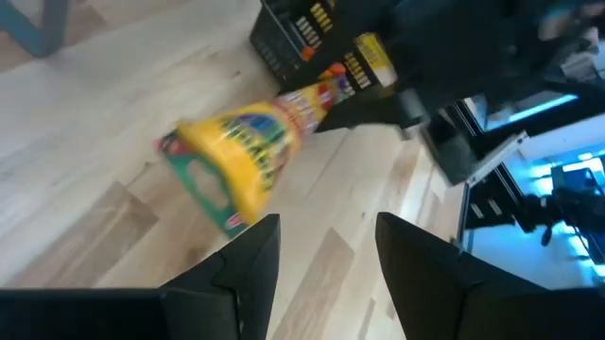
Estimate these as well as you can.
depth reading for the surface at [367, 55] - 42.1 cm.
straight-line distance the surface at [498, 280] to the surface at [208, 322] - 5.6 cm.
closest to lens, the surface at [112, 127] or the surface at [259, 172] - The surface at [259, 172].
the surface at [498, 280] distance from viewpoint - 6.1 cm.
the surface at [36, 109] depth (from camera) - 19.3 cm.
